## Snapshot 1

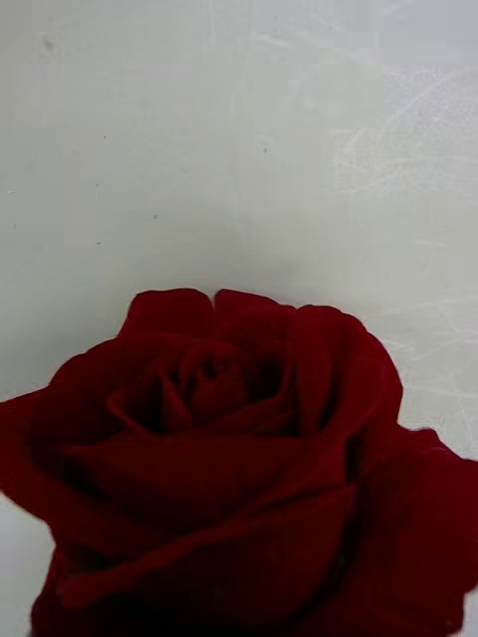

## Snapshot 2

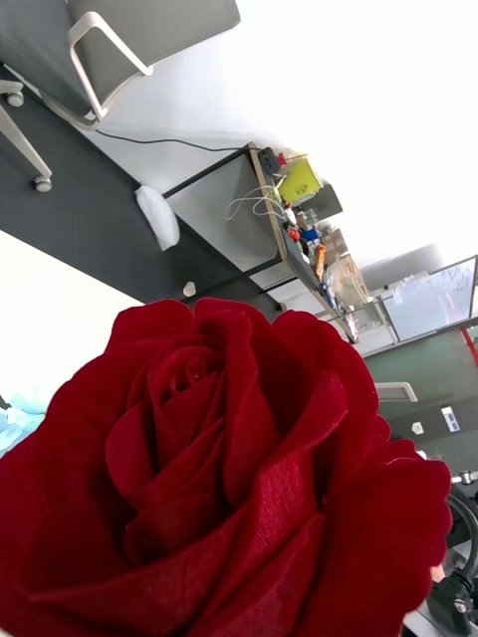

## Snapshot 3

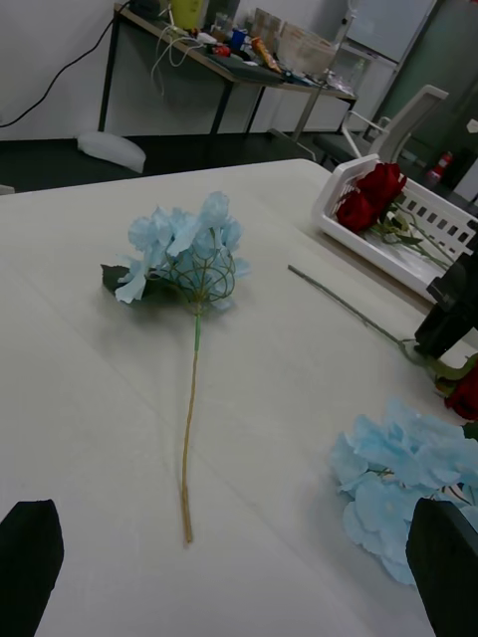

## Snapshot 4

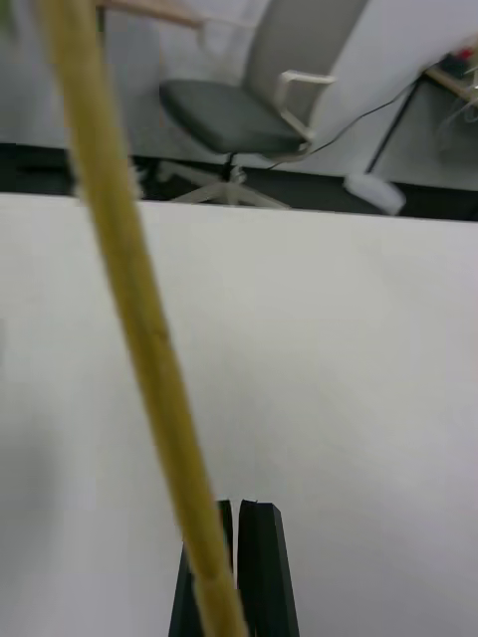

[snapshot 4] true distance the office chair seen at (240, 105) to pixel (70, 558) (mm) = 1591
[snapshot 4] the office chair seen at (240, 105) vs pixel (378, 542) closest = pixel (378, 542)
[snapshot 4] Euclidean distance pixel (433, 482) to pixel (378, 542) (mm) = 77
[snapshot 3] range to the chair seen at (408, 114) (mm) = 2249
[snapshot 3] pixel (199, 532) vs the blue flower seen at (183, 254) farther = blue flower seen at (183, 254)
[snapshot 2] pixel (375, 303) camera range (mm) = 3944
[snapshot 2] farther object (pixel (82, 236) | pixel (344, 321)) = pixel (344, 321)
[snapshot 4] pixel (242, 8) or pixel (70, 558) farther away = pixel (242, 8)
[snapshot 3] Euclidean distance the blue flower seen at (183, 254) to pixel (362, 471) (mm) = 250
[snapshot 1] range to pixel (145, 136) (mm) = 95
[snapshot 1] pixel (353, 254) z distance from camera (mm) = 104
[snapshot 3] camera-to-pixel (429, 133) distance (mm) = 4856
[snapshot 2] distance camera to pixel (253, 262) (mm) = 3208
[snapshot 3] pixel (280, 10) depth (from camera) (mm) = 2733
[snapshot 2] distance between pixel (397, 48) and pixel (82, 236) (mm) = 1668
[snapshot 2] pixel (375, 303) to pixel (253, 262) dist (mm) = 1499
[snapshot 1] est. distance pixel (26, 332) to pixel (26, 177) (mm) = 40
